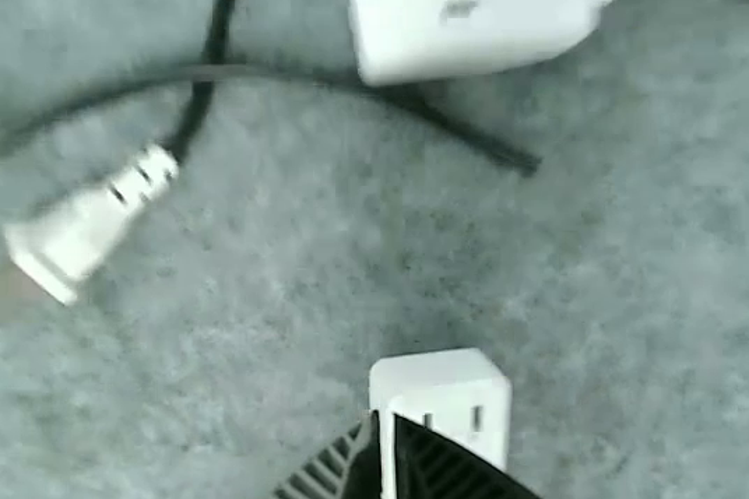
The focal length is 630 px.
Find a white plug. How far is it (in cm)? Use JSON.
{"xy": [429, 32], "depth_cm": 13.6}
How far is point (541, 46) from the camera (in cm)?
13.7
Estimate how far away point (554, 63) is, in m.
0.138
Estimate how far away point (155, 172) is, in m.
0.146
